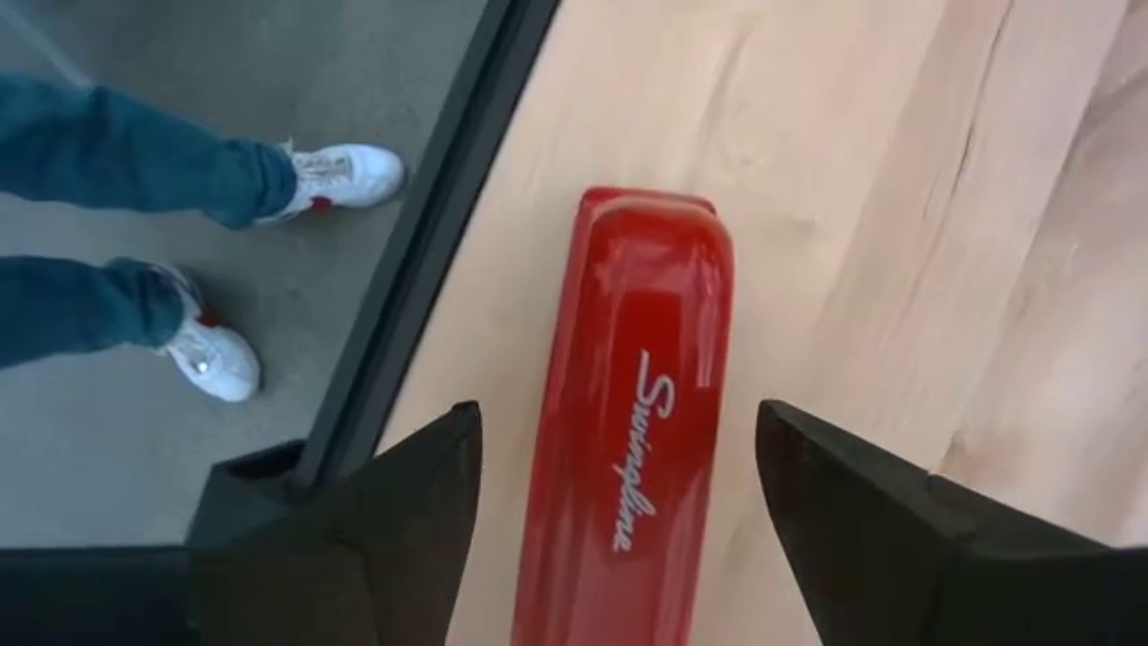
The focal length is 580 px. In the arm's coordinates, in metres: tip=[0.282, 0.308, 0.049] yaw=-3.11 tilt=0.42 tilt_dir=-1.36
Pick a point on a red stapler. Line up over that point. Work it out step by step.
Red stapler: pixel (628, 431)
Where the gripper would land: (626, 425)
Error right in the image ~ 0.000 m
Error up in the image ~ 0.000 m
Image right, in the arm's axes = (cos(yaw), sin(yaw)) = (cos(-3.11), sin(-3.11)) = (-1.000, -0.032)
Image up, in the arm's axes = (-sin(yaw), cos(yaw)) = (0.032, -1.000)
Move = error right * image right + error up * image up = 0.000 * (-1.000, -0.032) + 0.000 * (0.032, -1.000) = (0.000, 0.000) m
Target = tip + move = (0.282, 0.308) + (0.000, 0.000) = (0.282, 0.308) m
Length of the move = sqrt(0.000**2 + 0.000**2) = 0.000 m
Lined up before moving (within 0.02 m)? 0.000 < 0.02, so yes
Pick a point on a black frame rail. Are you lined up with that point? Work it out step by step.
Black frame rail: pixel (433, 235)
Where the gripper would land: (626, 425)
Error right in the image ~ -0.054 m
Error up in the image ~ 0.048 m
Image right, in the arm's axes = (cos(yaw), sin(yaw)) = (cos(-3.11), sin(-3.11)) = (-1.000, -0.032)
Image up, in the arm's axes = (-sin(yaw), cos(yaw)) = (0.032, -1.000)
Move = error right * image right + error up * image up = -0.054 * (-1.000, -0.032) + 0.048 * (0.032, -1.000) = (0.056, -0.046) m
Target = tip + move = (0.282, 0.308) + (0.056, -0.046) = (0.338, 0.262) m
Length of the move = sqrt(0.056**2 + (-0.046)**2) = 0.072 m
Lined up (within 0.02 m)? 0.072 >= 0.02, so no
